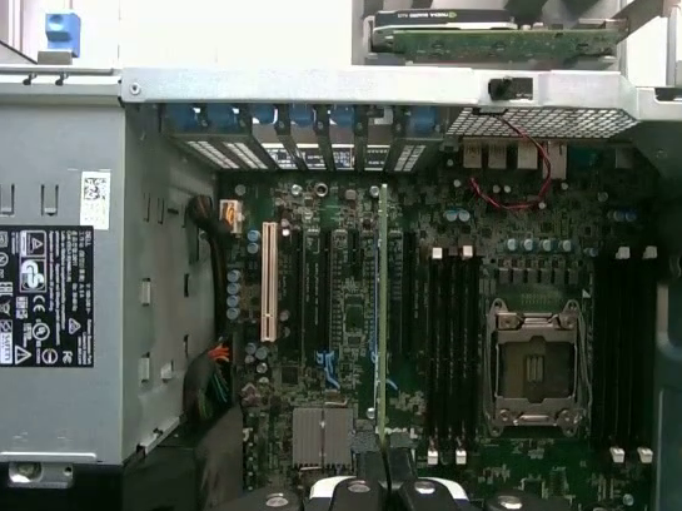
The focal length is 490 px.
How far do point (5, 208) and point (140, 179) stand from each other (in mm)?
59

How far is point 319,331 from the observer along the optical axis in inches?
14.38

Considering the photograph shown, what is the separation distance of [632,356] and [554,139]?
6.80 inches

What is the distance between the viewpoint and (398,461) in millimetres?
117

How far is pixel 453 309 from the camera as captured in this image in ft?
1.188

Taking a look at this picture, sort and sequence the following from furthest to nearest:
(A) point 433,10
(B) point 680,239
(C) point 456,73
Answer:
(B) point 680,239 → (A) point 433,10 → (C) point 456,73

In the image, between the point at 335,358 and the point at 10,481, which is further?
the point at 335,358

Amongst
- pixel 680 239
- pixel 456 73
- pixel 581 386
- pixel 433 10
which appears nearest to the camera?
pixel 456 73

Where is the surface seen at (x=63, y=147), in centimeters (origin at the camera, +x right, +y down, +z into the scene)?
(-12.5, -4.9, 22.5)

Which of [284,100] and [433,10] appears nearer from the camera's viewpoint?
[284,100]

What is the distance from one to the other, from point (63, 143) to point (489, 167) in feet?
0.864

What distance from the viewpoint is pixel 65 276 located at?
0.225 m

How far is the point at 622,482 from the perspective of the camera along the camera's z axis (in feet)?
1.178

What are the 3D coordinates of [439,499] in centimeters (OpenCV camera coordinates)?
(1.9, 4.7, 9.3)

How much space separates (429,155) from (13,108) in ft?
0.704

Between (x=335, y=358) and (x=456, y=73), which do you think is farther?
(x=335, y=358)

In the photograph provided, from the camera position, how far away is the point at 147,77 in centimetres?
22.0

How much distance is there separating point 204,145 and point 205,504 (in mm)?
199

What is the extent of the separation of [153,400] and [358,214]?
18.8 centimetres

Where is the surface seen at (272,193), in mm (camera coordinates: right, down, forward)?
(-51, -46, 369)

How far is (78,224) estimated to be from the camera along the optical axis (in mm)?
225

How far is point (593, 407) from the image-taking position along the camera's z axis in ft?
1.175

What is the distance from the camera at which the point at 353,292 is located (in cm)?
36.7
